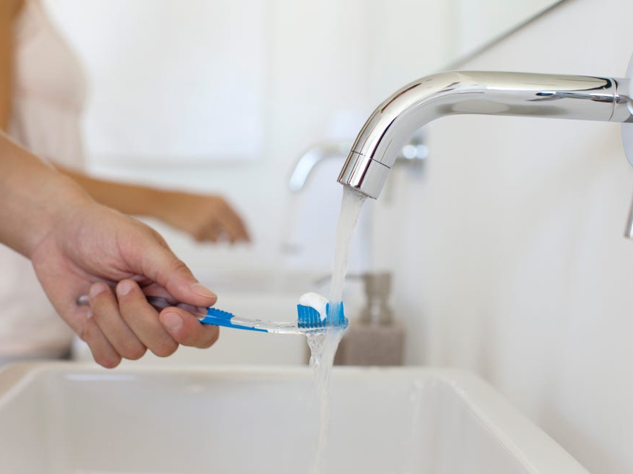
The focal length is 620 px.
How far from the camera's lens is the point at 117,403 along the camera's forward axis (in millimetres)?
455

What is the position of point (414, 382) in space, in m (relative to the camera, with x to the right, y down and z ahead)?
(0.07, 0.11, 0.46)

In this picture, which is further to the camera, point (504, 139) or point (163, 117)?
point (163, 117)

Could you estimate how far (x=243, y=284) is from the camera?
1.32m

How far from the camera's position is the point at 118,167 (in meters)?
1.34

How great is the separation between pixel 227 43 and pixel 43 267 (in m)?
0.94

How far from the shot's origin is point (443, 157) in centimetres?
69

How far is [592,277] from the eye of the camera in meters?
0.37

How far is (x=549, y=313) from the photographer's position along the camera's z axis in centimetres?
42

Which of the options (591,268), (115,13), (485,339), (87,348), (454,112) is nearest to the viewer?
(454,112)

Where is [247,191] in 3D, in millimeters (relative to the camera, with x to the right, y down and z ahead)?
(-149, -97, 1339)

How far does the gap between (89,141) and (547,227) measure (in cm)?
113

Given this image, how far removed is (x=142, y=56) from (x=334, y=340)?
1.10 metres

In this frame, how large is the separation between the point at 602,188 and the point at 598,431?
0.46 feet

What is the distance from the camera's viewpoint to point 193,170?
134 centimetres

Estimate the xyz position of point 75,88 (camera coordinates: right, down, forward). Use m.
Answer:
(-0.34, -0.21, 0.86)

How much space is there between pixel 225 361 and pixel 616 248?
1.99 feet

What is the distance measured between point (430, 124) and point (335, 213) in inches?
22.6

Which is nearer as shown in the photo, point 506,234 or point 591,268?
point 591,268

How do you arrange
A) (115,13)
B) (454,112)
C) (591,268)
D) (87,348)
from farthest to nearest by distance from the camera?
(115,13) > (87,348) > (591,268) > (454,112)

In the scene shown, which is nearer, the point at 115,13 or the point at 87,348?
the point at 87,348

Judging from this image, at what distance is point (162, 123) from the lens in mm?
1316

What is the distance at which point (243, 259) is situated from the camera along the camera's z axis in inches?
53.5
